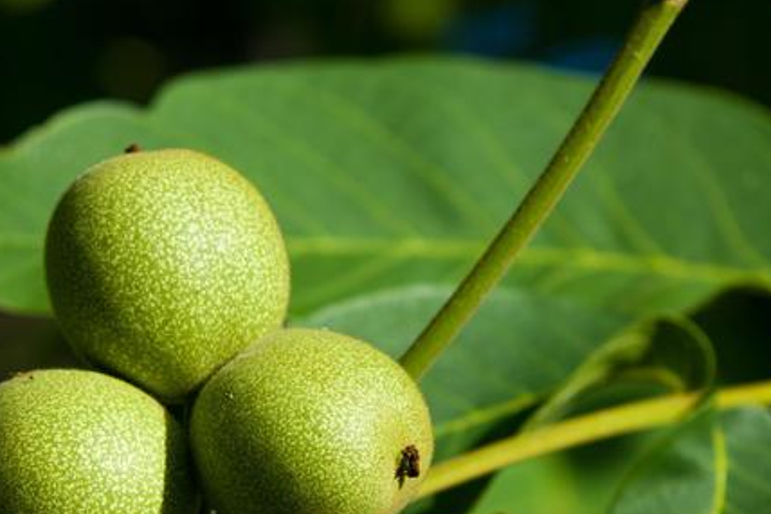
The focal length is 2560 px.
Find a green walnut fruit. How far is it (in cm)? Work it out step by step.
Location: (164, 267)
Edges: (62, 199), (265, 332)
Size in pixels = √((265 - 62)² + (332 - 199)²) = 243 px
Physical size ≈ 4.3 cm
Depth = focal length · physical size / size in pixels = 2560 · 4.3 / 243 = 45.3 cm
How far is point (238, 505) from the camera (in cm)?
43.4
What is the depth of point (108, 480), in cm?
43.0
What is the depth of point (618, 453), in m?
0.60
